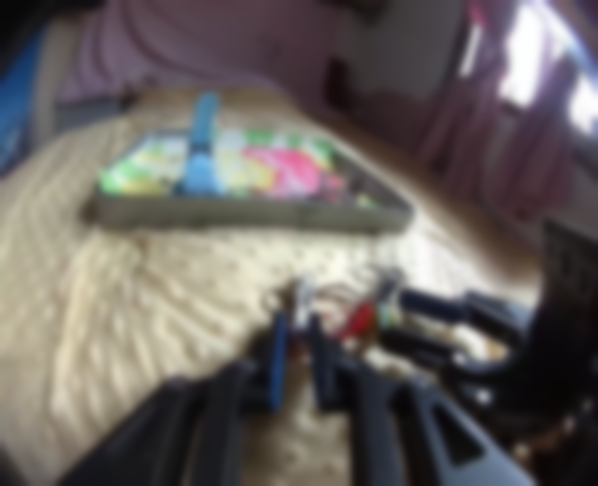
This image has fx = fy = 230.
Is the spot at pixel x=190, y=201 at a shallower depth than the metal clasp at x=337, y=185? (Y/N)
Y

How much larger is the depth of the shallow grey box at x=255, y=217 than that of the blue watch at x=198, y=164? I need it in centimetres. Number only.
3.4

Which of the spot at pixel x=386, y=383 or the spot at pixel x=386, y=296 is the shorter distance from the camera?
spot at pixel x=386, y=383

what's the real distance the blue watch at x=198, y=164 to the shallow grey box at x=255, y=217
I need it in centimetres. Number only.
6.2

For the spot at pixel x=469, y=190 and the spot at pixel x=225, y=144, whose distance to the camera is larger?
spot at pixel x=469, y=190

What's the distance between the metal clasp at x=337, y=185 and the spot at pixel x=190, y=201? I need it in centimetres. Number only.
15.9

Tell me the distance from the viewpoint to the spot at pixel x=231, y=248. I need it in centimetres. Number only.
15.6

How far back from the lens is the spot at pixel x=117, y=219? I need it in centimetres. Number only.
13.6

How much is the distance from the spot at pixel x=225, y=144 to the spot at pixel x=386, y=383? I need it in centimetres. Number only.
38.1

